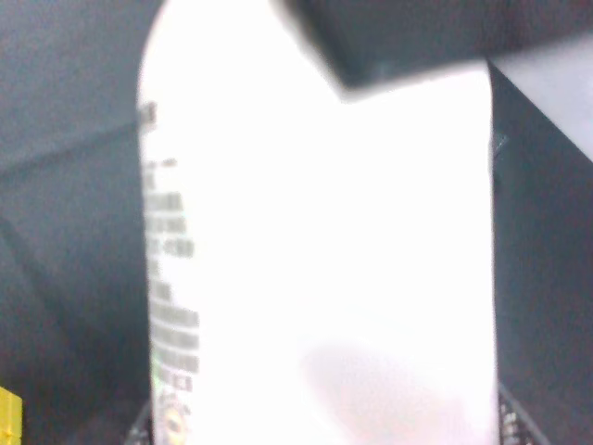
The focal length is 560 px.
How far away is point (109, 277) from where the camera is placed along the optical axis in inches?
12.07

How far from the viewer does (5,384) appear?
27.2cm

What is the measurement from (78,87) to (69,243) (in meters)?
0.11

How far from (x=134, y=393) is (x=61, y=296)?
2.53 inches

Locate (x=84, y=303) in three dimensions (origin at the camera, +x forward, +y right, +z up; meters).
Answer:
(0.298, -0.112, -0.042)

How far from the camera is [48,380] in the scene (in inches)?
10.92

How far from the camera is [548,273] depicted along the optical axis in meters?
0.37

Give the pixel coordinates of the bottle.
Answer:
[325, 260]

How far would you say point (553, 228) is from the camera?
0.39m

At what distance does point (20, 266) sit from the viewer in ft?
0.98

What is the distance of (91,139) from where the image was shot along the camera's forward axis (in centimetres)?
34.2

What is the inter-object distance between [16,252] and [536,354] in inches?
11.90

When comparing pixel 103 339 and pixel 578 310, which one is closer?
pixel 103 339

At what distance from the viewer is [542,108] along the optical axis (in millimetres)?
442

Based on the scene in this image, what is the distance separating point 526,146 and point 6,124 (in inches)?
13.76

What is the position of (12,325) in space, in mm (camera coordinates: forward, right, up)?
(285, -143, -51)

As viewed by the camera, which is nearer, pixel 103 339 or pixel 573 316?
pixel 103 339

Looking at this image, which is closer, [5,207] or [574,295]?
[5,207]
